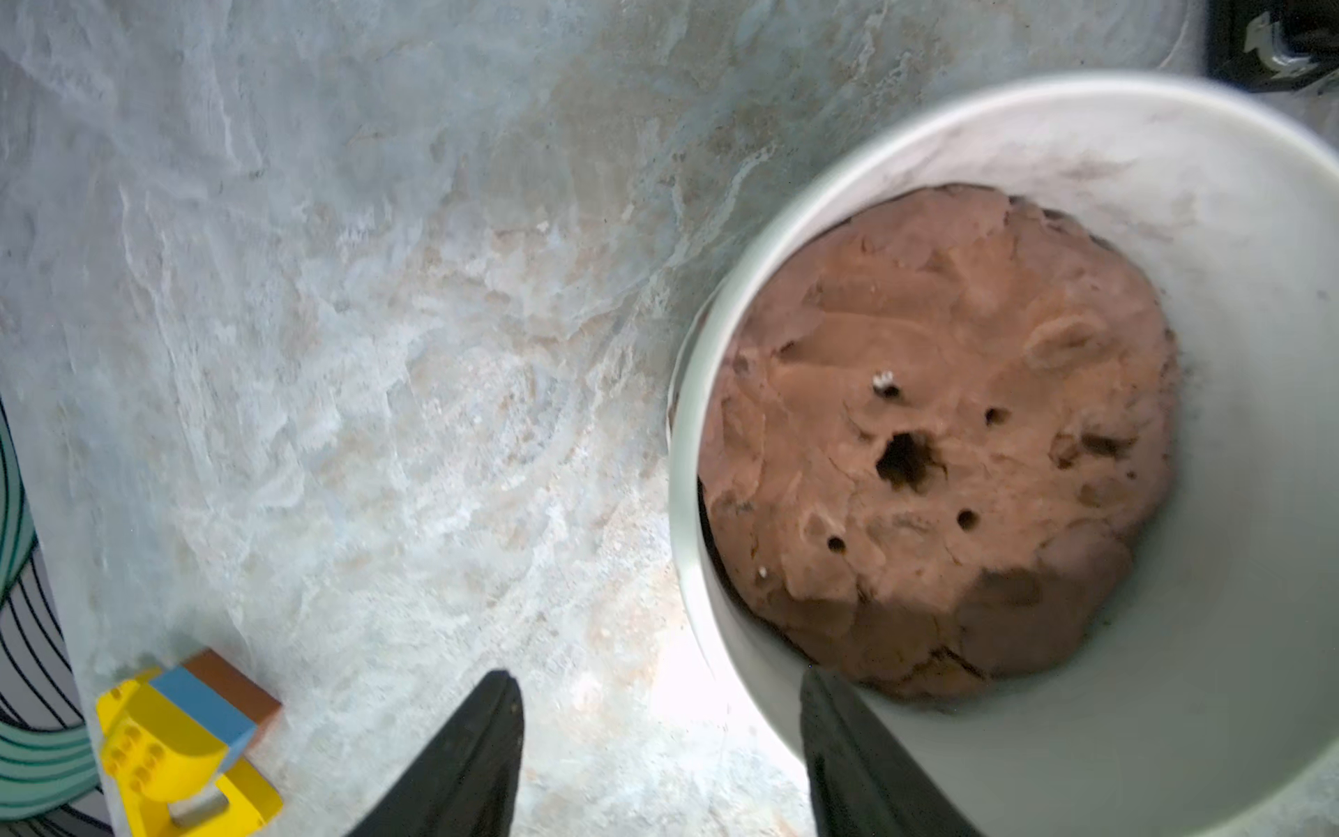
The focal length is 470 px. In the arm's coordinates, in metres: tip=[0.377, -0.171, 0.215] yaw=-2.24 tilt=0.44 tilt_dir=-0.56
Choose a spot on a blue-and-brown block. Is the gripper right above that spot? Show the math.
Blue-and-brown block: at (174, 684)
Going straight down, the gripper lands at: (680, 497)
Offset right in the picture ≈ -0.319 m
Offset up in the picture ≈ -0.107 m
Picture right, in the arm's axes = (cos(yaw), sin(yaw)) = (cos(-2.24), sin(-2.24)) = (-0.620, -0.784)
Picture up, in the arm's axes = (-sin(yaw), cos(yaw)) = (0.784, -0.620)
Move = offset right × picture right + offset up × picture up = -0.319 × (-0.620, -0.784) + (-0.107) × (0.784, -0.620) = (0.114, 0.316) m
Target = tip + move = (0.377, -0.171) + (0.114, 0.316) = (0.491, 0.145) m
Length of the move = √(0.114² + 0.316²) = 0.336 m
Lined up (within 0.02 m)? 0.336 ≥ 0.02, so no
